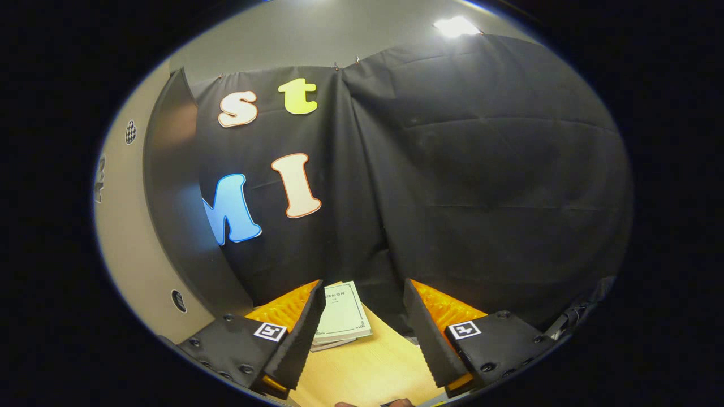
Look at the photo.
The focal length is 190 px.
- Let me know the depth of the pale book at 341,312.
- About 44.3 cm.
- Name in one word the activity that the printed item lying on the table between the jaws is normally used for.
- Reading
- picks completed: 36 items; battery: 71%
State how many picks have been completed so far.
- 36 items
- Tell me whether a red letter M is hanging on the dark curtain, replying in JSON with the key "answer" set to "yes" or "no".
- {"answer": "no"}
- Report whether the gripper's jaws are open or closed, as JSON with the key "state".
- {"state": "open"}
